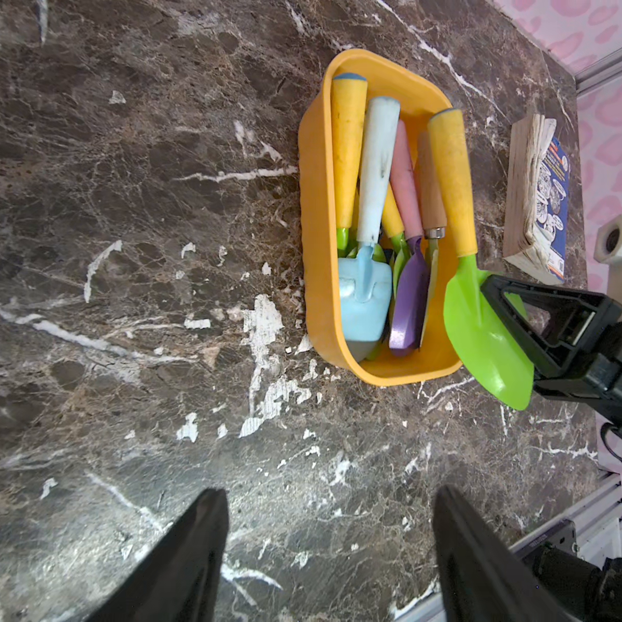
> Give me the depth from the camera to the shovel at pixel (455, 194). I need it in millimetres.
321
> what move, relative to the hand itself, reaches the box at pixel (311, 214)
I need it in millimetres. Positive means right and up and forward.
[-14, +27, +215]
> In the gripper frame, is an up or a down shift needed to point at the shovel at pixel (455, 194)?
up
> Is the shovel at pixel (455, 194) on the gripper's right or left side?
right
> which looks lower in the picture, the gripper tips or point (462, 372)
the gripper tips
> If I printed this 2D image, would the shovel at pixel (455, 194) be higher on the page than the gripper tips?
yes
